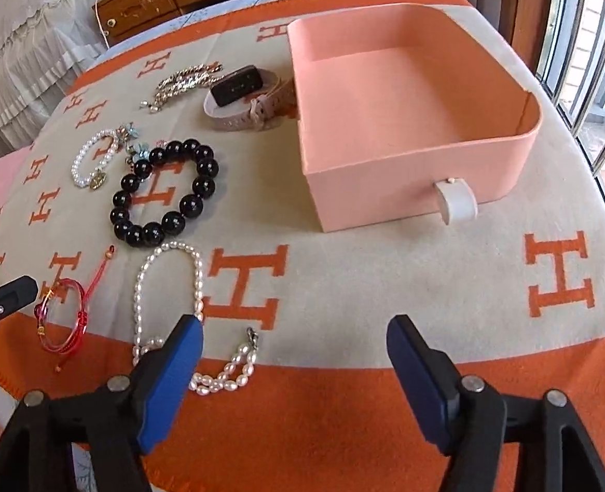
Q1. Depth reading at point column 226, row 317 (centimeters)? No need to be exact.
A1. 16

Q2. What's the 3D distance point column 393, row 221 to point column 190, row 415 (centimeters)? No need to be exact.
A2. 15

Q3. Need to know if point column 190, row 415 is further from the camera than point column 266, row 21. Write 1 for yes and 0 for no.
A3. 0

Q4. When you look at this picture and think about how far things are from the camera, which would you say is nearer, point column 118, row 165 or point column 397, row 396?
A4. point column 397, row 396

